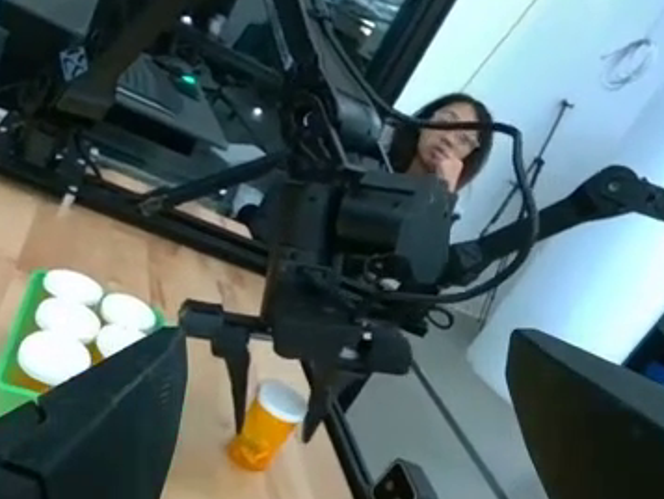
[INFO] the bottle at x=272, y=427 depth (from camera): 0.48 m
[INFO] required jaw opening for the bottle at x=272, y=427: 0.04 m
[INFO] the bottle at x=272, y=427 tip-to-tip length: 0.07 m
